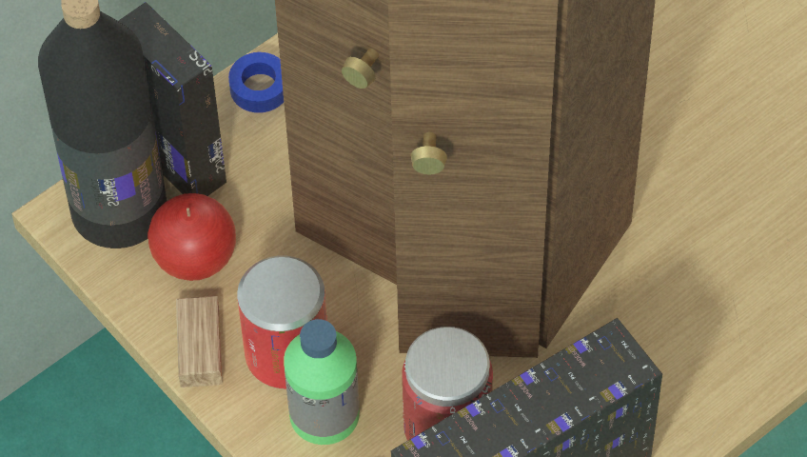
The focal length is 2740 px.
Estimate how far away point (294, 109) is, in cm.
229.1
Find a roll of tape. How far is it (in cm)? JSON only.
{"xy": [251, 69], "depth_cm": 255.2}
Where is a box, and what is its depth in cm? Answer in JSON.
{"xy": [180, 105], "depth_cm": 234.9}
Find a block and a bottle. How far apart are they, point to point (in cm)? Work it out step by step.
Block: at (199, 342), depth ~ 238.3 cm
Bottle: at (322, 384), depth ~ 227.1 cm
Gap across the image ~ 11.4 cm
Depth gap = 238.3 - 227.1 = 11.2 cm
Distance = sqrt(gap across the image**2 + depth gap**2) = sqrt(11.4**2 + 11.2**2) = 16.0 cm
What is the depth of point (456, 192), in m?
2.17
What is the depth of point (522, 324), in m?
2.35
